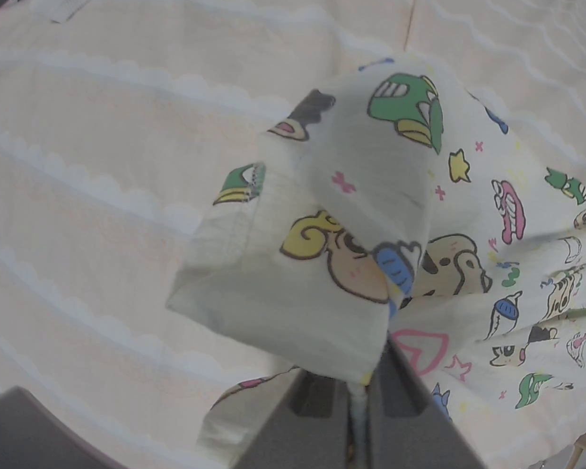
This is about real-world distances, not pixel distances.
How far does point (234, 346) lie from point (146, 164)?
11.6cm

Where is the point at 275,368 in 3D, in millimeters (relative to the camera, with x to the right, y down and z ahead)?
(-13, 78, 138)

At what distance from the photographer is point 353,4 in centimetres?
13.4

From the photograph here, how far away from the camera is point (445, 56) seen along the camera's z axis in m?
0.13

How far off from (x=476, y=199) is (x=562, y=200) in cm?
9.5

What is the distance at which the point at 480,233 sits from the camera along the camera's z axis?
0.11 meters

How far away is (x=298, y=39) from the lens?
0.444 feet

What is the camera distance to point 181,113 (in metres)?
0.14

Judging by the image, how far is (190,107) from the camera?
139mm

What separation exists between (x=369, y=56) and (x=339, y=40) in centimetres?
2.4

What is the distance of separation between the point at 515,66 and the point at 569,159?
0.11 metres

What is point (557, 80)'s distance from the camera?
130 millimetres

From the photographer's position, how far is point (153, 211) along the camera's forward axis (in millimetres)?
140

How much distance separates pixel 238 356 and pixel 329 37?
0.21 m

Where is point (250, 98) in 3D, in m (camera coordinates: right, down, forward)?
(-0.029, -0.081, 0.138)

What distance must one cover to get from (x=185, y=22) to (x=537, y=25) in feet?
1.28

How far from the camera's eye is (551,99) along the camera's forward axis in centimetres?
13.0

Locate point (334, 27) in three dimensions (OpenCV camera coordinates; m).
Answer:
(0.021, -0.144, 0.134)
